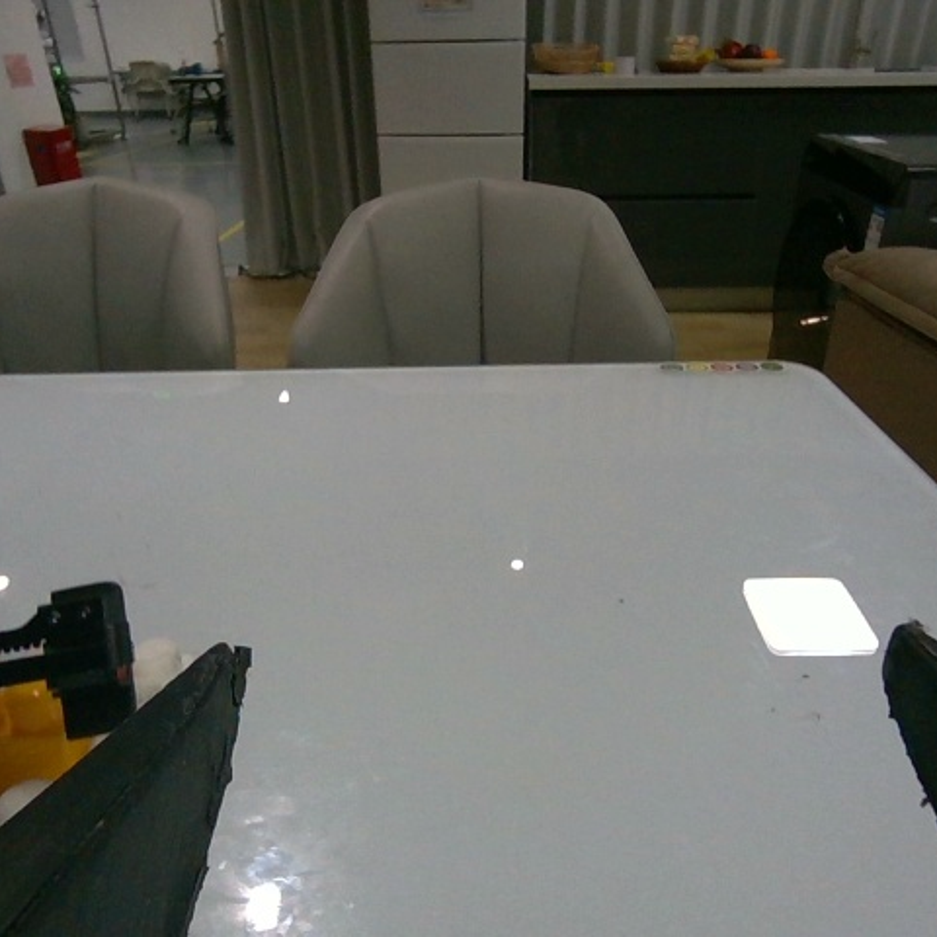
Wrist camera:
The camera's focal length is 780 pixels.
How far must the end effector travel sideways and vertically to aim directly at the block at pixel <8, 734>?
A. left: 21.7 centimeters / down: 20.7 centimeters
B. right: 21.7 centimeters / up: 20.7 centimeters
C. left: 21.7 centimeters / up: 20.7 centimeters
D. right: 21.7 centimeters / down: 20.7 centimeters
A
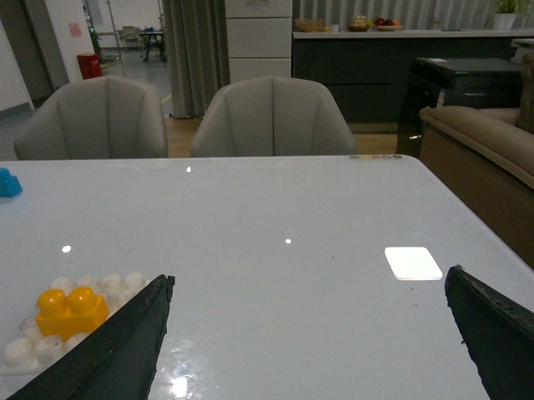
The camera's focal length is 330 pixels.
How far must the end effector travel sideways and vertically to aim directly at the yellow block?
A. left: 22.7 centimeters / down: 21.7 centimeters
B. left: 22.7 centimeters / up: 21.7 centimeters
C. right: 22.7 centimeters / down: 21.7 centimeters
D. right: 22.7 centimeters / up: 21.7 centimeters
A
